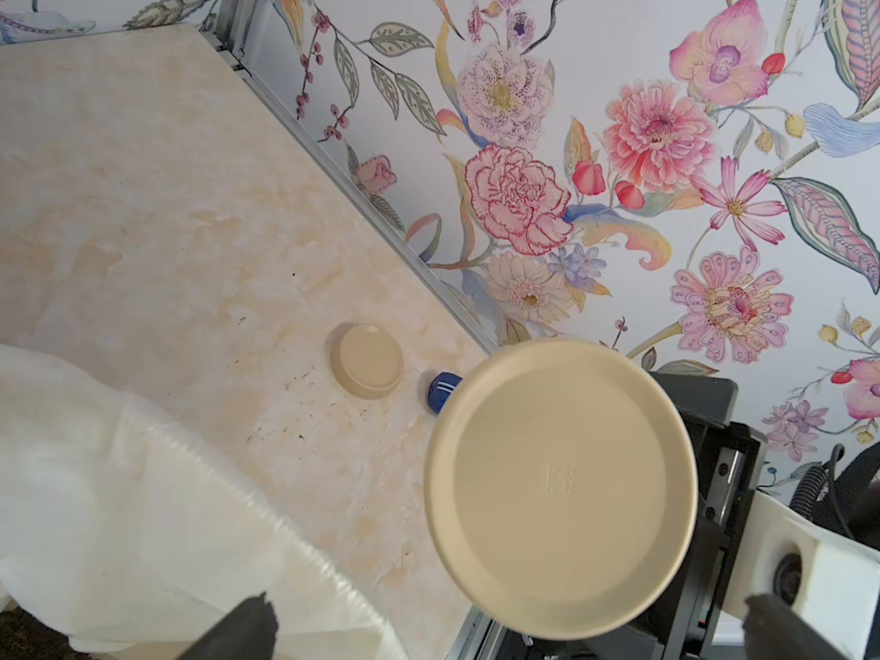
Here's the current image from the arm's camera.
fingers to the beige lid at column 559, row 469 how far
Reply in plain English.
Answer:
The separation between the fingertips and the beige lid at column 559, row 469 measures 4.8 centimetres.
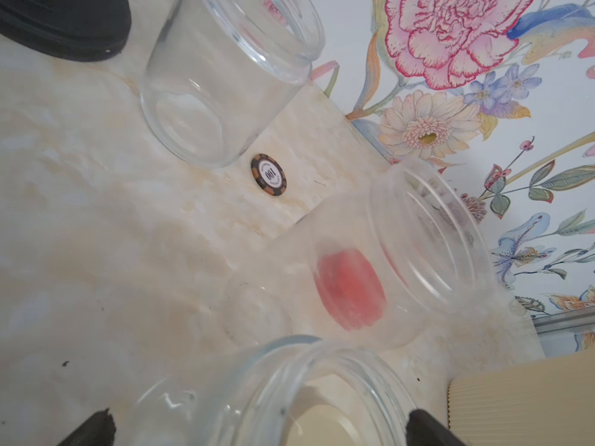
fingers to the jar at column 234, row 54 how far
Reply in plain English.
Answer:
The separation between the fingertips and the jar at column 234, row 54 measures 15.9 centimetres.
